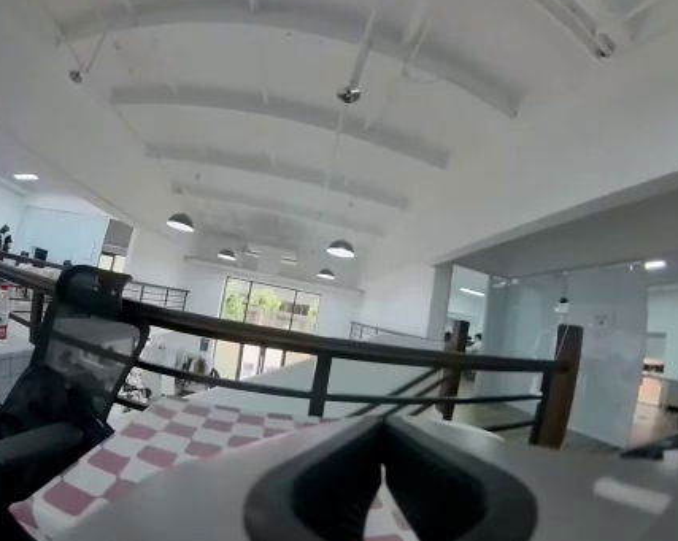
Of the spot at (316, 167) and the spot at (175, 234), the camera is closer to the spot at (316, 167).
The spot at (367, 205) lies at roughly 4.73 m from the camera.
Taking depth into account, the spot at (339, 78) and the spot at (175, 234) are 5.04 m apart.
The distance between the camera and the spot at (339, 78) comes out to 2.46 m.
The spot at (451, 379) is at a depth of 2.35 m.
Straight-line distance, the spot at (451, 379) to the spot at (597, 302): 2.49 m.
